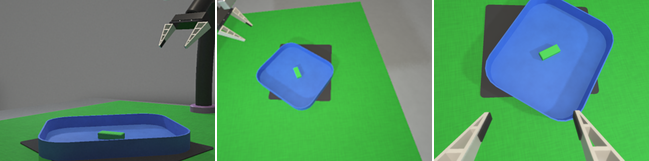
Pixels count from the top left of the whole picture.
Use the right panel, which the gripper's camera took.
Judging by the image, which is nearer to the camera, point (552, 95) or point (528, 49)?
point (552, 95)

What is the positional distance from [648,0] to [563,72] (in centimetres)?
39.4

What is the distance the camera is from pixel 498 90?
304mm

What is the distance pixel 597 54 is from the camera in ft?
1.12

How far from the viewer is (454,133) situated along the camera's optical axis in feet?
0.91

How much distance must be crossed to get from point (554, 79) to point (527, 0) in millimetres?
259

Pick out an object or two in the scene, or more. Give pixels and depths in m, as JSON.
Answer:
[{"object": "tray", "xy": [558, 72], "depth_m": 0.322}, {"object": "block", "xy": [549, 52], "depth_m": 0.317}]

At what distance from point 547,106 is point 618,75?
0.22 meters

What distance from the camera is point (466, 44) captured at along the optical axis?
32.5cm

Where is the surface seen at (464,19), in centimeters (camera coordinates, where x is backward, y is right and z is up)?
(-33.9, -21.7, 17.0)

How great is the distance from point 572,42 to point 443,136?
1.299 ft

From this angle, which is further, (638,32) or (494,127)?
(638,32)

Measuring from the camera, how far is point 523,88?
1.005 ft

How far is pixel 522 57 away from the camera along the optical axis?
1.061 ft

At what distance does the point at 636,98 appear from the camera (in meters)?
0.33

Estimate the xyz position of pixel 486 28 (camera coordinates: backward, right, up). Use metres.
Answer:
(-0.336, -0.152, 0.144)

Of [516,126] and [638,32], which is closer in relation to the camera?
[516,126]

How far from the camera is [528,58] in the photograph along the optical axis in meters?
0.32
